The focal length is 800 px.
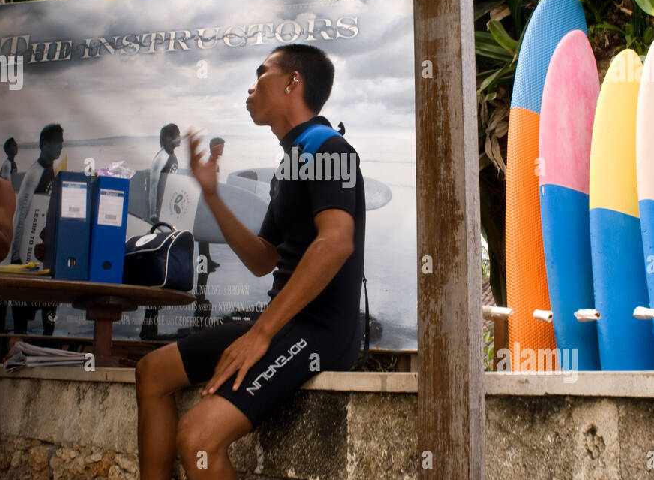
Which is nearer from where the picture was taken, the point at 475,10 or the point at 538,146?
the point at 538,146

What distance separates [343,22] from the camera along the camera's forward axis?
3896mm

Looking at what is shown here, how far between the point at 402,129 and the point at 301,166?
1.32 meters

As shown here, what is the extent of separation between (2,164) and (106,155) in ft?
2.00

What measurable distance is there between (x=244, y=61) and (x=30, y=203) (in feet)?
4.46

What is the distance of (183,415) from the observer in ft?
8.54

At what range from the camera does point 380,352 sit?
3.77 metres

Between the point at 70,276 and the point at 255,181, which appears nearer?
the point at 70,276

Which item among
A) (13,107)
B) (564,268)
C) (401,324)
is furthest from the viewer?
(13,107)

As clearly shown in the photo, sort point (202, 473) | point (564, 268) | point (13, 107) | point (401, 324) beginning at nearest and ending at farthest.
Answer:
point (202, 473) → point (564, 268) → point (401, 324) → point (13, 107)

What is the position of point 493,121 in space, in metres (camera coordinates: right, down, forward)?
(0.88, -0.63, 4.25)

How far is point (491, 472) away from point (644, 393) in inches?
19.1

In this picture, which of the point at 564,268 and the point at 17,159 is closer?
the point at 564,268

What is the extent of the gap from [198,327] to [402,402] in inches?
68.1

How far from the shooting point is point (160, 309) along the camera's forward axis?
399cm

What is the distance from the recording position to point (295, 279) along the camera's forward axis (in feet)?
7.83

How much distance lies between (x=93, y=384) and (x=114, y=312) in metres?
0.35

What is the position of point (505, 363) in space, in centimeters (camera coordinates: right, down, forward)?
(76, 52, 344)

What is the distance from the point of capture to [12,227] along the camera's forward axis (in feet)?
10.5

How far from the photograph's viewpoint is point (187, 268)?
3423mm

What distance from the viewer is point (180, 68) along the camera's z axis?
4.14 metres

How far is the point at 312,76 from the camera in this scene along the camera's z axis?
9.51ft

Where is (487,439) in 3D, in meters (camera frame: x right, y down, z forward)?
(0.46, 0.57, 2.35)
